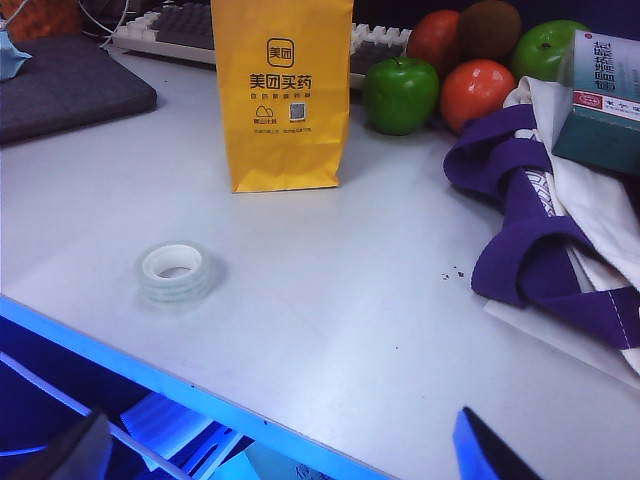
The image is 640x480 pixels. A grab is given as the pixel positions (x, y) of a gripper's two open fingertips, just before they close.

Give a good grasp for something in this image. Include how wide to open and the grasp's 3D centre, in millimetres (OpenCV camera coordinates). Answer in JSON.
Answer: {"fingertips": [[120, 288], [228, 264]], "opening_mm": 69, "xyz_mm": [-100, 25, 304]}

